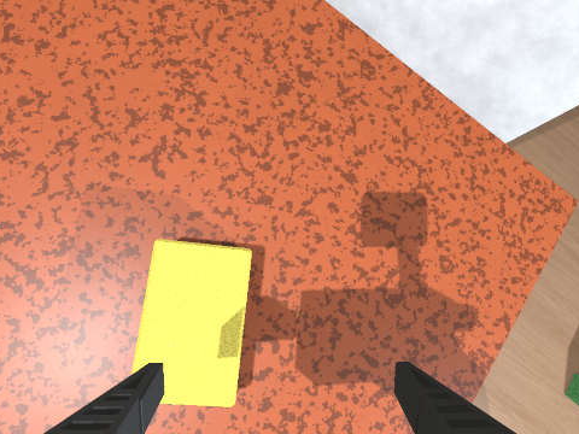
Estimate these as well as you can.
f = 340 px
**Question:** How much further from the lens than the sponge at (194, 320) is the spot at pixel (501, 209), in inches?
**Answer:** 3.6in

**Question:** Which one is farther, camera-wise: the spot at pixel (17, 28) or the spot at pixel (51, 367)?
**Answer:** the spot at pixel (17, 28)

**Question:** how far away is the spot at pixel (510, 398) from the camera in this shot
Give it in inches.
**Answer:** 42.0in

